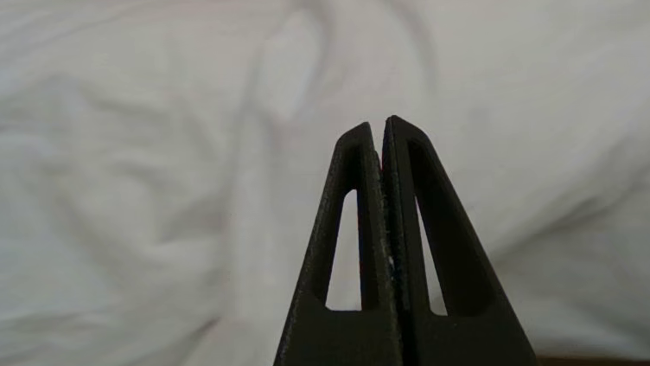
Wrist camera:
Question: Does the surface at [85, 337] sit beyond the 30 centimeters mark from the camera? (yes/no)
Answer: Yes.

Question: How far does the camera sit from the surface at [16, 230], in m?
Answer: 0.503 meters.

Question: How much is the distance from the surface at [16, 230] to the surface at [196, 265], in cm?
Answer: 16.2 centimeters.

